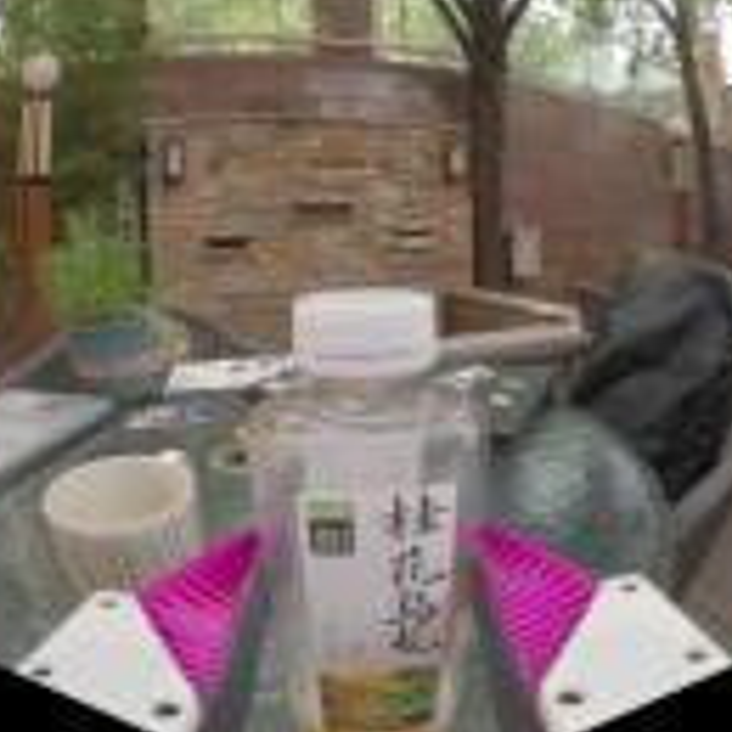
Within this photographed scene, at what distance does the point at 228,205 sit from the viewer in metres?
3.261

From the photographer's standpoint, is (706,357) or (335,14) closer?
(706,357)

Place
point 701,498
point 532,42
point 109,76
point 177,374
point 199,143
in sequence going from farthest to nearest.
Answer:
point 532,42 → point 199,143 → point 109,76 → point 177,374 → point 701,498

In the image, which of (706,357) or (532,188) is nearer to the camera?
(706,357)

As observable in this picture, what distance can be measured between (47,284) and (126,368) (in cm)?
18.3

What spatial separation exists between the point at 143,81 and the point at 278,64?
1088mm

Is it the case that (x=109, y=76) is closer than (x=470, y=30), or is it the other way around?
(x=109, y=76)

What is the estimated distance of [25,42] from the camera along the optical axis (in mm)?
1919

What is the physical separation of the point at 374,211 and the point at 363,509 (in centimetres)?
372.5

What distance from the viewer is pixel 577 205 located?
4134 millimetres

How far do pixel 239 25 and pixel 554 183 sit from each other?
9.898 ft

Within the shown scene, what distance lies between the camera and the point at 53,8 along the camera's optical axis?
1.931 metres

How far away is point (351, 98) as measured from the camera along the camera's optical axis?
11.099 feet

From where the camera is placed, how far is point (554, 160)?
12.995ft

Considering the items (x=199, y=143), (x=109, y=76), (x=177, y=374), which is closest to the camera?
(x=177, y=374)

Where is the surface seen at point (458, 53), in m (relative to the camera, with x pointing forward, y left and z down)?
(3.559, -0.803, -2.669)

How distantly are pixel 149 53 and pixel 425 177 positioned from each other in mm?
2306

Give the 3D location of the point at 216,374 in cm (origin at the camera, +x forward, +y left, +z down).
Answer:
(76.8, 24.0, 1.6)

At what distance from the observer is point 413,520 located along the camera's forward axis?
0.336 feet

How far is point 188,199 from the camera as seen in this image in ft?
10.345

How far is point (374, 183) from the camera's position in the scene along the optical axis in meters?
3.574

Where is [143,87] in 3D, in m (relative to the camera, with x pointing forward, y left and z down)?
(2.533, 1.435, -1.749)

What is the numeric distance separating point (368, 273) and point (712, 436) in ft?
10.905
